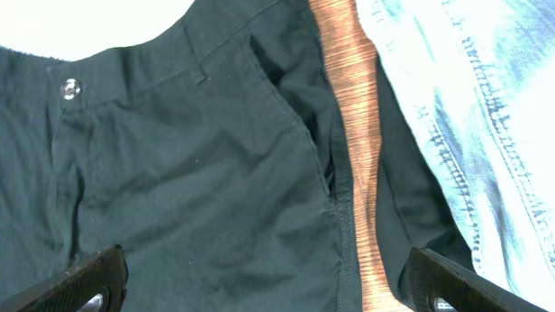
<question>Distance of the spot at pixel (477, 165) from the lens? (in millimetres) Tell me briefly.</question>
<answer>Looks like 176 millimetres.</answer>
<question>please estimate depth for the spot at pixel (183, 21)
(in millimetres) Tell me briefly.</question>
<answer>About 230 millimetres from the camera.</answer>
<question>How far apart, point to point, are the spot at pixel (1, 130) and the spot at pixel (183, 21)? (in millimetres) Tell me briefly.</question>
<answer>200 millimetres</answer>
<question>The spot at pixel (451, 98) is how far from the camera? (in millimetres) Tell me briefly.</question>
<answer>Depth: 188 millimetres.</answer>
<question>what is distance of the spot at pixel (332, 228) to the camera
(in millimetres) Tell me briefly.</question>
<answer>227 millimetres.</answer>
